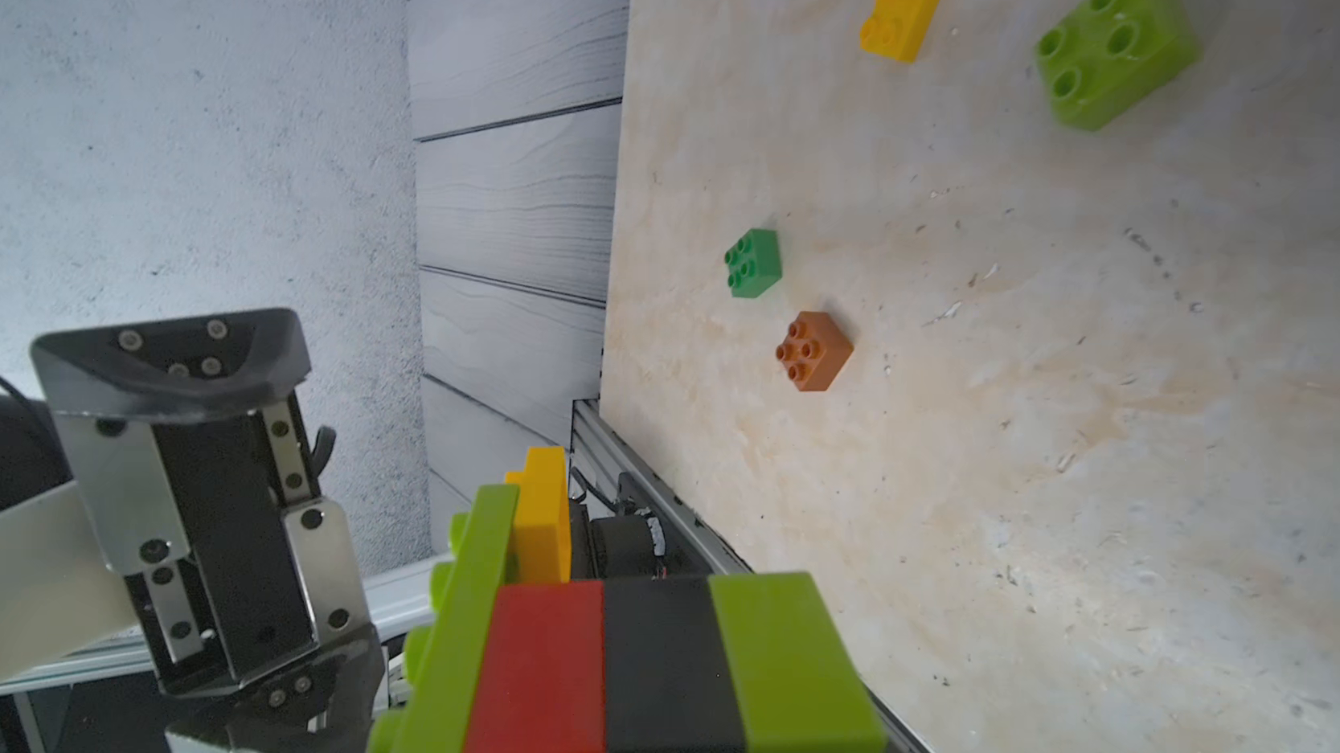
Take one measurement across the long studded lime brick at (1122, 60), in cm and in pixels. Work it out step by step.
Physical size ≈ 3.4 cm
Opposite edges: (1079, 4), (1147, 93)
Apparent size = sqrt((1147 - 1079)^2 + (93 - 4)^2) = 112 px
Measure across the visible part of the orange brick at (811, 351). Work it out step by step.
Physical size ≈ 4.0 cm
Opposite edges: (792, 380), (833, 320)
Apparent size = sqrt((833 - 792)^2 + (380 - 320)^2) = 73 px
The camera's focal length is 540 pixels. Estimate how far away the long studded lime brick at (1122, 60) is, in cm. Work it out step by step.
Distance = focal length * physical size / apparent size = 540 * 3.4 / 112 = 16.4 cm
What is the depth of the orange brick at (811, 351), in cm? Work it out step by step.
Distance = focal length * physical size / apparent size = 540 * 4.0 / 73 = 29.6 cm
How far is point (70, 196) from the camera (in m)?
0.534
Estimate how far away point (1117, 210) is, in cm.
18.6
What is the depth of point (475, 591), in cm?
9.7
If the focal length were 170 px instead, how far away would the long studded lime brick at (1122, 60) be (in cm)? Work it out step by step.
Distance = focal length * physical size / apparent size = 170 * 3.4 / 112 = 5.2 cm
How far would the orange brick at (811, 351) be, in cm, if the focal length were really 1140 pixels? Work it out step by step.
Distance = focal length * physical size / apparent size = 1140 * 4.0 / 73 = 62.5 cm
